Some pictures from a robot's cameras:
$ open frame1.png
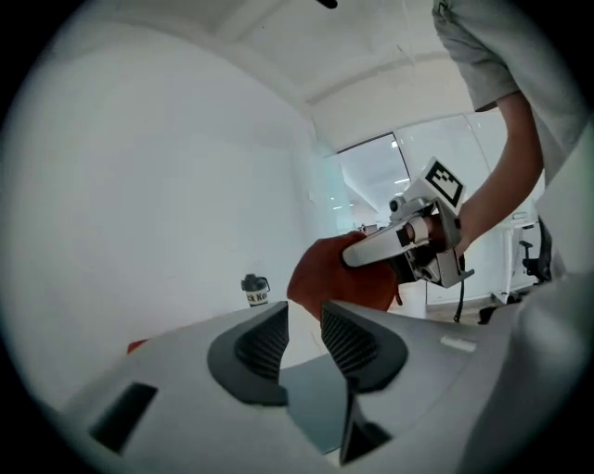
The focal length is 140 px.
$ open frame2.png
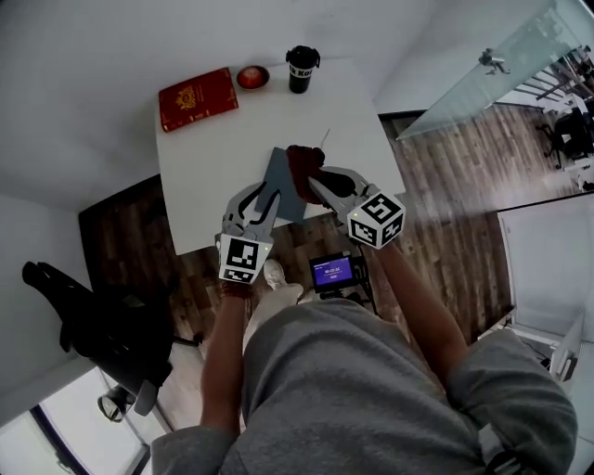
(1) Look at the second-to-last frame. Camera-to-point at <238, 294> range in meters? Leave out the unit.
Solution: 0.61
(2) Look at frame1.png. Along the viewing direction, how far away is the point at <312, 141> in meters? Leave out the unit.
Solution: 1.47
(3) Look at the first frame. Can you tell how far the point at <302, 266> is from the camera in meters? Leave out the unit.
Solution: 0.17
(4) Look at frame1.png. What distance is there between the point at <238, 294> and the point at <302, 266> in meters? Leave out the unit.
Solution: 0.58
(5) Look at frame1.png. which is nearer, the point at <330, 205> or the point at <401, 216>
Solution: point at <401, 216>
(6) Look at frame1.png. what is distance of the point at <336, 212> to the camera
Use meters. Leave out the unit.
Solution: 1.60
